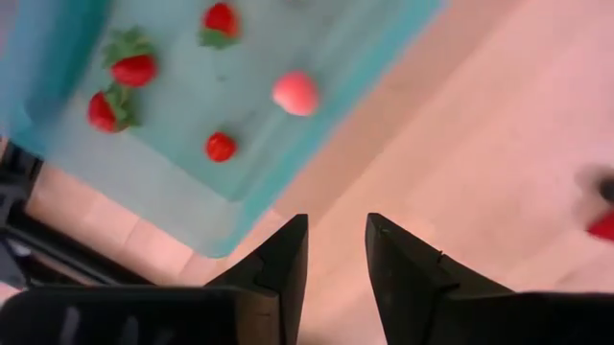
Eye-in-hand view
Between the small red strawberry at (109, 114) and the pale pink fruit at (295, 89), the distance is 15 cm.
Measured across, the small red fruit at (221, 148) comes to 2 cm.
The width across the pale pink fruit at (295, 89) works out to 4 cm.
